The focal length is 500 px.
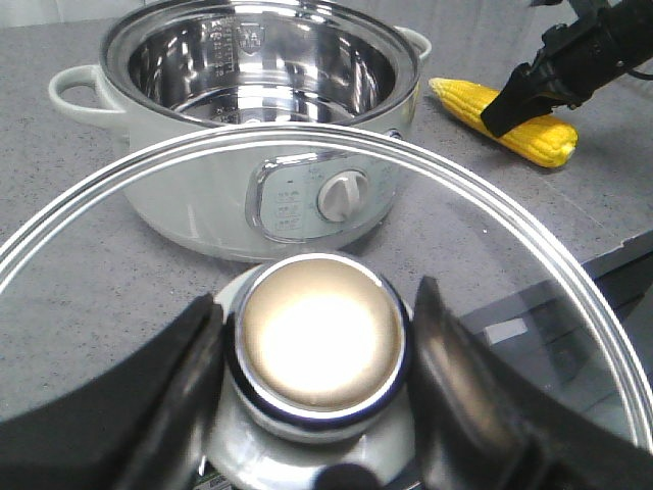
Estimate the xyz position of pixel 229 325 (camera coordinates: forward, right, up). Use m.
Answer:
(0.108, -0.021, -0.022)

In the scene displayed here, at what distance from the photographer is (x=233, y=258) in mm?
375

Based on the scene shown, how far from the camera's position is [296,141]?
22.6cm

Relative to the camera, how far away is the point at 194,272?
1.280ft

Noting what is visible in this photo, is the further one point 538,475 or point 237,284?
point 237,284

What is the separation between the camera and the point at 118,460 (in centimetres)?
6.4

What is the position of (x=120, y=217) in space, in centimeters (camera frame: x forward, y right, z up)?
(42.7, -17.5, 0.4)

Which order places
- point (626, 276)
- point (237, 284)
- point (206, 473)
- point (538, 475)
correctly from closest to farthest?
point (538, 475) → point (206, 473) → point (237, 284) → point (626, 276)

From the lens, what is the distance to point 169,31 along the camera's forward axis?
0.433 metres

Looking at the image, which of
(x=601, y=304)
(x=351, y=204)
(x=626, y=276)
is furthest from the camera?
(x=626, y=276)

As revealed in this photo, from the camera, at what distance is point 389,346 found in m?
0.104

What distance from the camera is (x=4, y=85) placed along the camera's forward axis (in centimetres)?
57.1

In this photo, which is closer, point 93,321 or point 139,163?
point 139,163

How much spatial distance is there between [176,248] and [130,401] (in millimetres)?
347

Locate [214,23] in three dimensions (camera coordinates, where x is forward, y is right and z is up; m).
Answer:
(0.459, -0.103, 0.181)

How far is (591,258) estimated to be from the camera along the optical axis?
1.445ft

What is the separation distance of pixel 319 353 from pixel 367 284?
0.067 feet

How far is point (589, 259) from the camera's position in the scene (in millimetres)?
440

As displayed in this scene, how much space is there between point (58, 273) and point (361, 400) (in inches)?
13.79

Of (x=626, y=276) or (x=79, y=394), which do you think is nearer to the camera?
(x=79, y=394)

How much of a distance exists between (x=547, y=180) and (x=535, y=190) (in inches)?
1.06

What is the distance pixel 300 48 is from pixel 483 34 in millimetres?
443

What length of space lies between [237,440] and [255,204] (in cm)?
23.5
